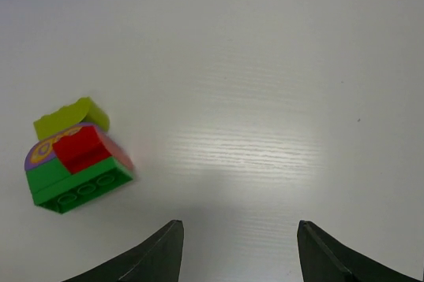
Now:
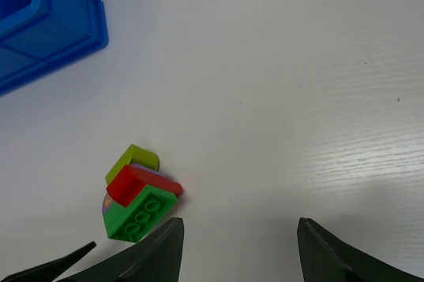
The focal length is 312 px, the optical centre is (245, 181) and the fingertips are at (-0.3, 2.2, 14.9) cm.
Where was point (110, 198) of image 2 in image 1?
[45, 155]
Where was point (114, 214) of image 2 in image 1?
[52, 178]
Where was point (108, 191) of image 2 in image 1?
[52, 148]
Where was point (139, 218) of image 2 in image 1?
[82, 189]
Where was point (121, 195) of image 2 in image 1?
[72, 160]
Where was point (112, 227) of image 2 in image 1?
[44, 193]
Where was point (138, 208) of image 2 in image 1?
[90, 180]
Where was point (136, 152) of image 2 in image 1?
[92, 109]
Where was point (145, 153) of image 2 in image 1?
[99, 111]
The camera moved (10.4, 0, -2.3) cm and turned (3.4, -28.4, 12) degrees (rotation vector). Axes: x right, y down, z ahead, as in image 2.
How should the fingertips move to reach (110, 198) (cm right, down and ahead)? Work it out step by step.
Match in image 1: (45, 155)
Lens distortion: small
With the camera's turn undone = (45, 155) rotated by (-3.4, 28.4, -12) degrees = (222, 197)
Disparity in x = 222 - 110 = 112 px
Pixels from centre = 222 - 245 = -23 px
Depth = (focal length * move right - pixels from centre * move ahead) / disparity = (312 * 10.4 - (-23) * (-2.3)) / 112 = (3244.8 - 52.9) / 112 = 3191.9 / 112 = 28.5 cm
Right of the camera ≈ -12.5 cm
Down from the camera ≈ 1.6 cm
From the fingertips = (right, down, depth) - fingertips = (-12.5, 1.6, 28.5) - (-0.3, 2.2, 14.9) = (-12.2, -0.6, 13.6) cm
Between the fingers? no
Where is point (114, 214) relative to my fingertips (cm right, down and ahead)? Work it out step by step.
Match in image 1: (52, 178)
Lens distortion: small
With the camera's turn undone = (52, 178) rotated by (-3.4, 28.4, -12) degrees = (230, 215)
Disparity in x = 230 - 114 = 116 px
Pixels from centre = 230 - 245 = -15 px
Depth = (focal length * move right - pixels from centre * move ahead) / disparity = (312 * 10.4 - (-15) * (-2.3)) / 116 = (3244.8 - 34.5) / 116 = 3210.3 / 116 = 27.7 cm
Right of the camera = (x - centre x) * depth / focal length = (114 - 245) * 27.7 / 312 = -11.6 cm
Down from the camera = (y - centre y) * depth / focal length = (214 - 181) * 27.7 / 312 = 2.9 cm
From the fingertips = (right, down, depth) - fingertips = (-11.6, 2.9, 27.7) - (-0.3, 2.2, 14.9) = (-11.3, 0.7, 12.8) cm
Between the fingers? no
